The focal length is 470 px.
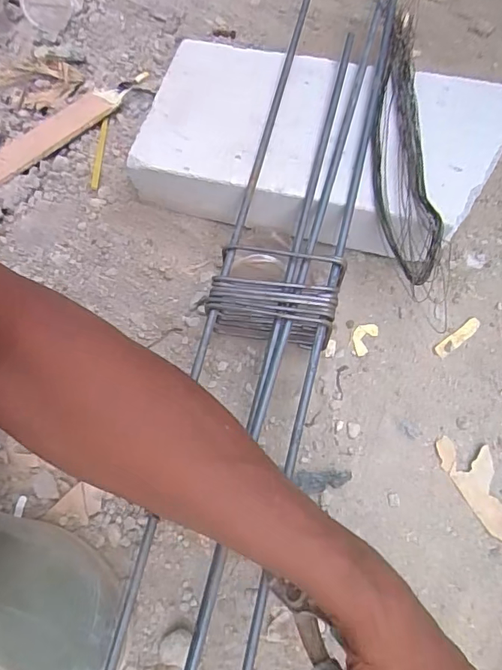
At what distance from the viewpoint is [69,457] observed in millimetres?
242

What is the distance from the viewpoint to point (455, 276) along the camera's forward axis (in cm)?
52.4

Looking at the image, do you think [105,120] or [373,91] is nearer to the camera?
[373,91]

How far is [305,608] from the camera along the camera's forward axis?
12.80 inches

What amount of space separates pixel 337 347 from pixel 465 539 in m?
0.218

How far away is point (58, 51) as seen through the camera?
0.675 m

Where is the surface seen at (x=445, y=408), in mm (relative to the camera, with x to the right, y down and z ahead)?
(198, 76, 482)

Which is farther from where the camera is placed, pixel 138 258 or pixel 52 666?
pixel 138 258

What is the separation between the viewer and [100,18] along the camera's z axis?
689mm

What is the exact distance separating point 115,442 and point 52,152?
0.498 m

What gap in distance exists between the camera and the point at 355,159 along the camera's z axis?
1.584ft

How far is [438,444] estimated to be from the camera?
471mm

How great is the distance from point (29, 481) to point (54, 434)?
271 millimetres

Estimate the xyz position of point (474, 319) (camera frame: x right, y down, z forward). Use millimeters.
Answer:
(238, -16, 504)

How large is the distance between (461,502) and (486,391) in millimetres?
115

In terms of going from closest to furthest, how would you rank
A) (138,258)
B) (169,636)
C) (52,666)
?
(52,666) < (169,636) < (138,258)

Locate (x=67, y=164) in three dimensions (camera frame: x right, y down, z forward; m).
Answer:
(-0.234, -0.217, 0.599)

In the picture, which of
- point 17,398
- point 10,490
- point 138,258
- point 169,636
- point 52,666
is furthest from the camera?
point 138,258

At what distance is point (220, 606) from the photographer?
0.429 meters

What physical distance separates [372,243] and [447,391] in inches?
6.82

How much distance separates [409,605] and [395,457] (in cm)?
22.3

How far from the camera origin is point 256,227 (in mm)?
533

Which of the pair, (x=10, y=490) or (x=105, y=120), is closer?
(x=10, y=490)
